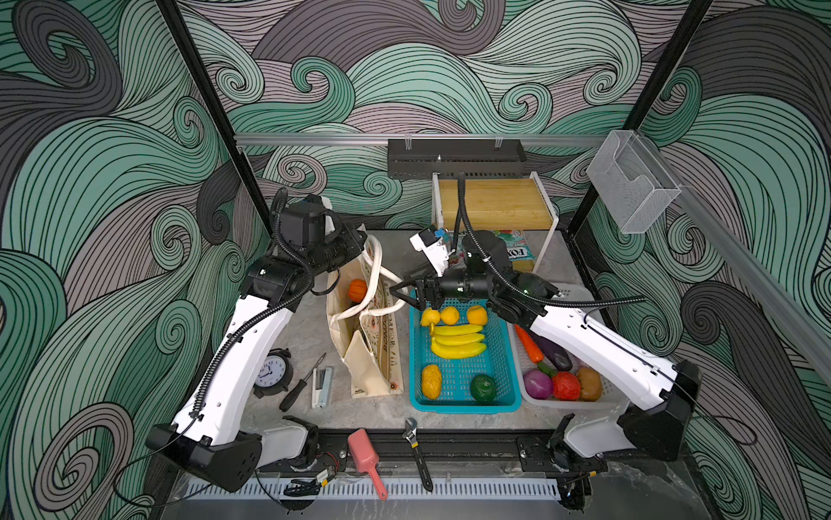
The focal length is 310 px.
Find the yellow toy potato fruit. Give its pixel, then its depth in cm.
(431, 378), 82.3 cm
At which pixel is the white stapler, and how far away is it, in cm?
(322, 378), 84.5 cm
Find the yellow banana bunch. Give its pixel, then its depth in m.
(458, 341), 0.899 m
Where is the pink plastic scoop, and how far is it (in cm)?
(364, 453), 73.2 cm
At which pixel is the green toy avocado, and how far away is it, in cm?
(483, 387), 80.5 cm
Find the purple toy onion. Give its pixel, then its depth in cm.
(538, 385), 79.7 cm
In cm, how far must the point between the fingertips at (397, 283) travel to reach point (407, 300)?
6.2
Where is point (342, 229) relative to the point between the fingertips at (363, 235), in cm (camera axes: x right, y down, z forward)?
-2.5, -0.4, -10.5
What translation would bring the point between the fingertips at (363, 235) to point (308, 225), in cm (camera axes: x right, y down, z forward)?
-5.5, -0.2, -20.8
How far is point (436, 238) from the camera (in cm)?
57.5
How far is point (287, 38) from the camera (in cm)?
78.0
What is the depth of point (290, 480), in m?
0.724
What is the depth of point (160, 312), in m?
0.720
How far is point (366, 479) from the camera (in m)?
0.720
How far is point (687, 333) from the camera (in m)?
0.774
